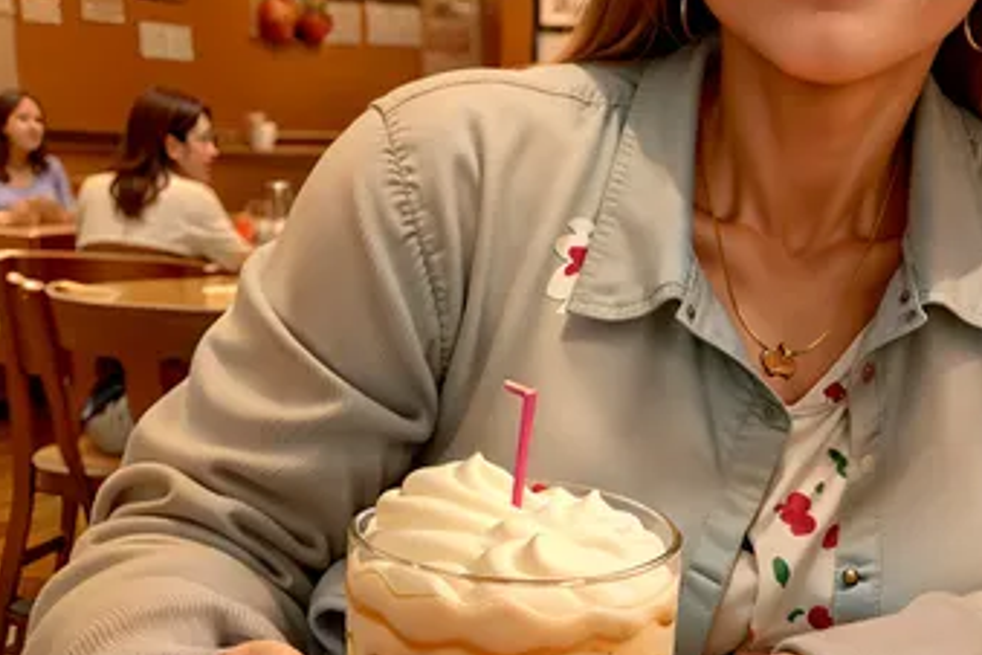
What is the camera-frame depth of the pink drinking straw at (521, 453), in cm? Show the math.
Opposite edges: (514, 382), (520, 508)
Physical size across the view ≈ 6.2 cm
Size in the image = √((520 - 514)² + (508 - 382)²) = 126 px
Focal length ≈ 1330 px
Distance from the camera = focal length × physical size / size in the image = 1330 × 6.2 / 126 = 65.4 cm
